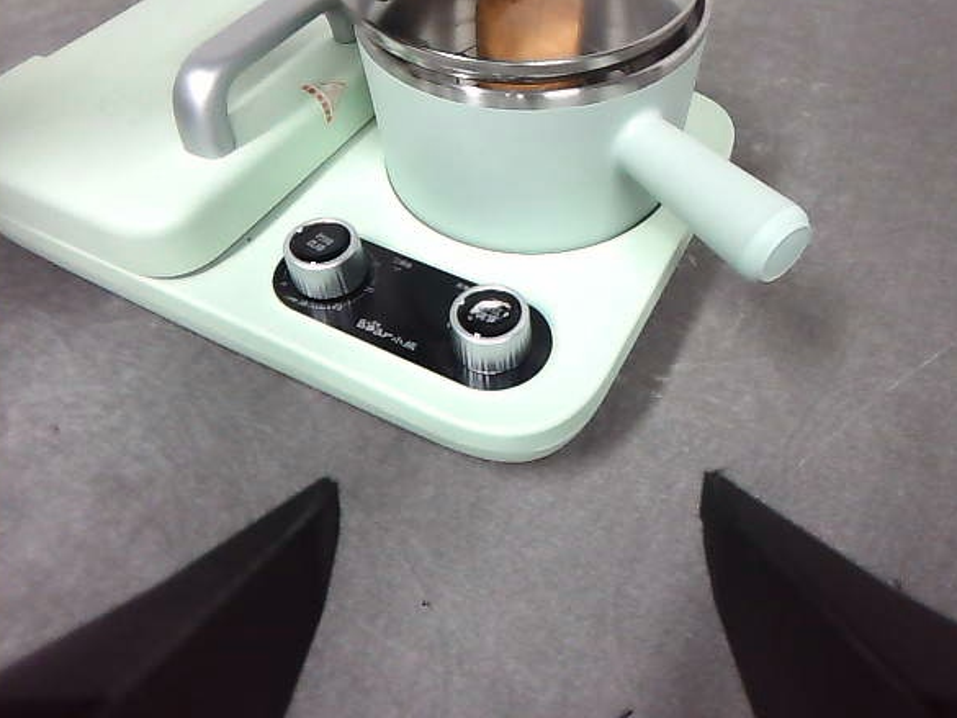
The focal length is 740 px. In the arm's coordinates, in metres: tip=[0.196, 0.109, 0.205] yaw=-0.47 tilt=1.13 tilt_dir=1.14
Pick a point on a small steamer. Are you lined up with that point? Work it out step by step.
Small steamer: at (540, 146)
Where the gripper would land if it went straight down: below the picture
Gap right in the picture ≈ 0.004 m
Gap up in the picture ≈ 0.196 m
Picture right, in the arm's axes = (cos(yaw), sin(yaw)) = (cos(-0.47), sin(-0.47)) = (0.892, -0.453)
Picture up, in the arm's axes = (-sin(yaw), cos(yaw)) = (0.453, 0.892)
Move = gap right · picture right + gap up · picture up = 0.004 · (0.892, -0.453) + 0.196 · (0.453, 0.892) = (0.092, 0.173) m
Goal = tip + move = (0.196, 0.109) + (0.092, 0.173) = (0.288, 0.282) m
Distance to move = √(0.092² + 0.173²) = 0.196 m
Lined up (within 0.02 m)? 0.196 ≥ 0.02, so no
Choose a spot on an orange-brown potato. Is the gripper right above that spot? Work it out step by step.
Orange-brown potato: at (529, 7)
Where the gripper would land if it went straight down: below the picture
Gap right in the picture ≈ 0.002 m
Gap up in the picture ≈ 0.254 m
Picture right, in the arm's axes = (cos(yaw), sin(yaw)) = (cos(-0.47), sin(-0.47)) = (0.892, -0.453)
Picture up, in the arm's axes = (-sin(yaw), cos(yaw)) = (0.453, 0.892)
Move = gap right · picture right + gap up · picture up = 0.002 · (0.892, -0.453) + 0.254 · (0.453, 0.892) = (0.117, 0.226) m
Goal = tip + move = (0.196, 0.109) + (0.117, 0.226) = (0.313, 0.335) m
Distance to move = √(0.117² + 0.226²) = 0.254 m
Lined up (within 0.02 m)? 0.254 ≥ 0.02, so no
